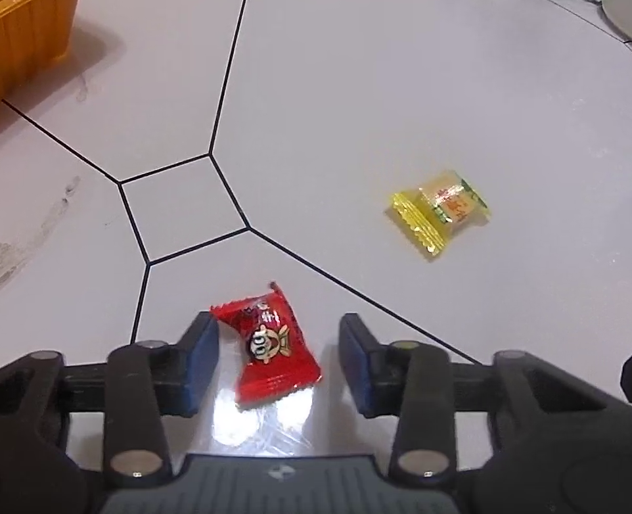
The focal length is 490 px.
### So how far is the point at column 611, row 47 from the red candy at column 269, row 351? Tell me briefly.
About 40.3 centimetres.

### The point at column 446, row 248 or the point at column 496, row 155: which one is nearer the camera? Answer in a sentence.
The point at column 446, row 248 is closest.

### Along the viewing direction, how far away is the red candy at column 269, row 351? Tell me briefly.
Depth: 16.0 centimetres.

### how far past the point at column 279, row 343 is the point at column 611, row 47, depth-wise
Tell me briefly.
Estimated 19.0 centimetres.

